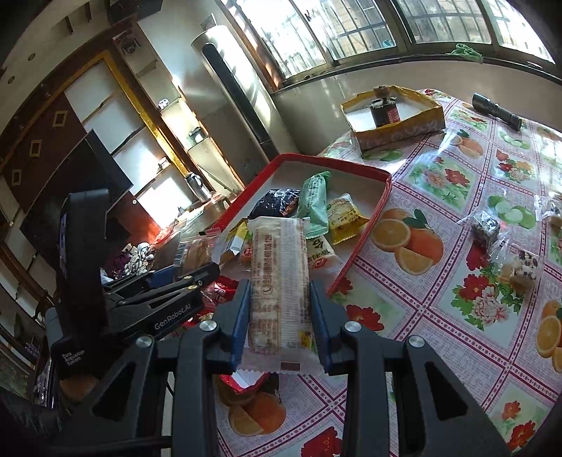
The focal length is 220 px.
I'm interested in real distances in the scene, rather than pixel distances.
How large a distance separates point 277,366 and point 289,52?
2203 mm

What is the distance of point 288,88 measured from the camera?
5.337ft

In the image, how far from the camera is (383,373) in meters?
0.050

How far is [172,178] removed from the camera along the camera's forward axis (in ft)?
6.018

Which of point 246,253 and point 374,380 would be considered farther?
point 246,253

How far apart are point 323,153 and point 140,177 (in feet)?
6.110

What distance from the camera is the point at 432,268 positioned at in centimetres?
18.2

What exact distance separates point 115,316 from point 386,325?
21.9cm

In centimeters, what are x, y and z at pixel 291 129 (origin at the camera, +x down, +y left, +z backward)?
(-104.9, -13.0, -203.8)

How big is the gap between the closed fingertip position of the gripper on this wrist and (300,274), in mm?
23

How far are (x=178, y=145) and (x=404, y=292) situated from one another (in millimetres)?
2022

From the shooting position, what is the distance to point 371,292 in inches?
7.71

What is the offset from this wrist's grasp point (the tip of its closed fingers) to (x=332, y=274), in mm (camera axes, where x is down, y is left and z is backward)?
(6, -53, -83)

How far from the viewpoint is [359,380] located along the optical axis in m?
0.049

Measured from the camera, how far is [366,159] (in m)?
0.321

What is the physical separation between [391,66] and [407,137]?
1.071 m

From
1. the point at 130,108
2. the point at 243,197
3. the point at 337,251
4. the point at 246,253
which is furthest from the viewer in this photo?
the point at 130,108

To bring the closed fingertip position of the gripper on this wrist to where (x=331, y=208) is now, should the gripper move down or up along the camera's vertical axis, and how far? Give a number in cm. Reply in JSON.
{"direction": "up", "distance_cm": 6.4}

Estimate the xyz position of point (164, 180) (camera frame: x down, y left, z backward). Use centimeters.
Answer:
(-48.3, 107.1, -179.9)

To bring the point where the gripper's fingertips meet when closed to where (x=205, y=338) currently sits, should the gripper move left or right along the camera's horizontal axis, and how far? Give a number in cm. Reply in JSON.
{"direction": "left", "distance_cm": 2.8}

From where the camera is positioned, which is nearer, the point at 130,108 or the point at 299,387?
the point at 299,387

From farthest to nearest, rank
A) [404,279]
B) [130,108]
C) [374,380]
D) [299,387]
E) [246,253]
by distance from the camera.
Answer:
[130,108]
[246,253]
[404,279]
[299,387]
[374,380]

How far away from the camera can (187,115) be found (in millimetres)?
1635

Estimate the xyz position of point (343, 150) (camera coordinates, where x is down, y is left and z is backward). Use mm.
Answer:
(-156, -124, -381)

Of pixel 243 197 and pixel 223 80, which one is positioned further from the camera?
pixel 223 80

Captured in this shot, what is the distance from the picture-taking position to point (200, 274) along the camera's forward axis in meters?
0.189

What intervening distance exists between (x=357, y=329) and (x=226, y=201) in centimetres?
177.2
